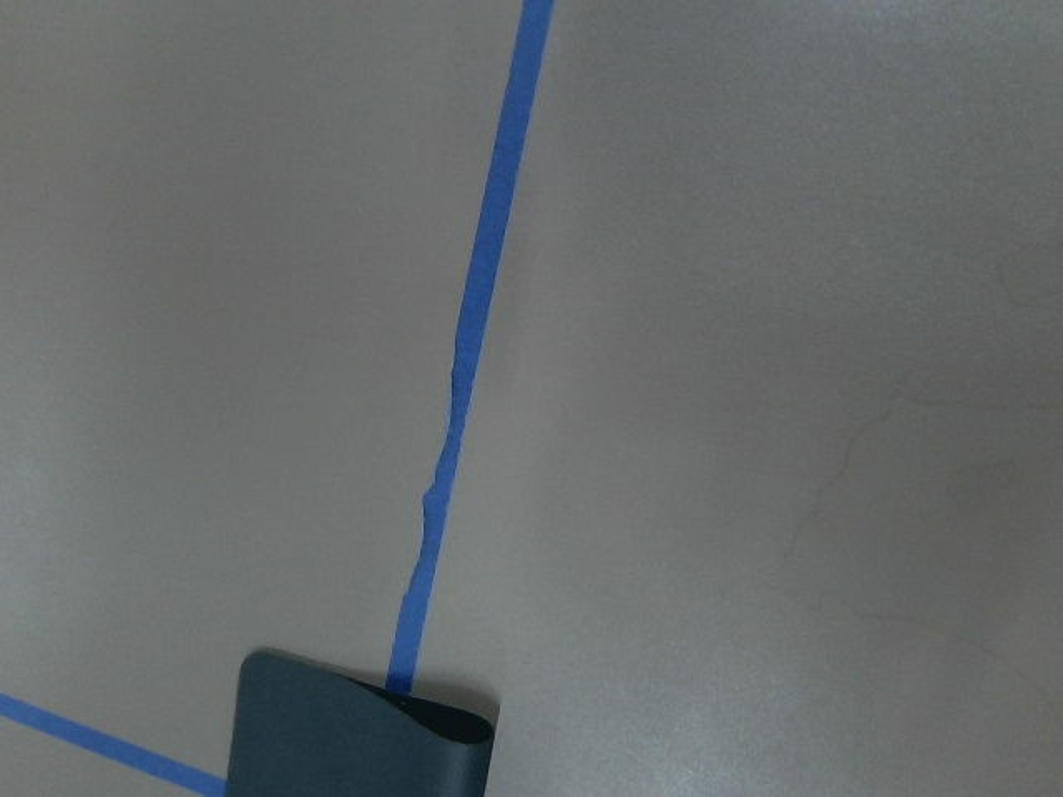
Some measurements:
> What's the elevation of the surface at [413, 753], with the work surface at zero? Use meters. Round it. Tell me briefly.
Its height is 0.02 meters.
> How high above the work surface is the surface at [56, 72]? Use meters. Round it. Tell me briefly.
Its height is 0.00 meters.
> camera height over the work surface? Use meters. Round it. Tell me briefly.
The camera is at 0.26 meters.
